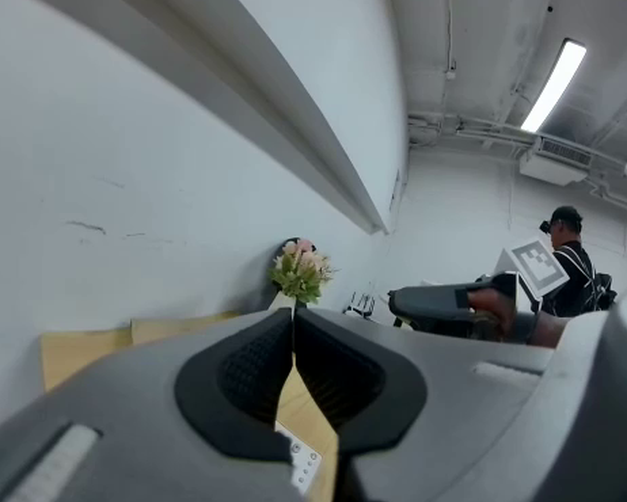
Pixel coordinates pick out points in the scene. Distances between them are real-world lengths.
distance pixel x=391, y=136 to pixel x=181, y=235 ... 1925 millimetres
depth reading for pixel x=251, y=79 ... 452 millimetres
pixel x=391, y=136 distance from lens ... 1680 millimetres
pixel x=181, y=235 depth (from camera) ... 478 millimetres
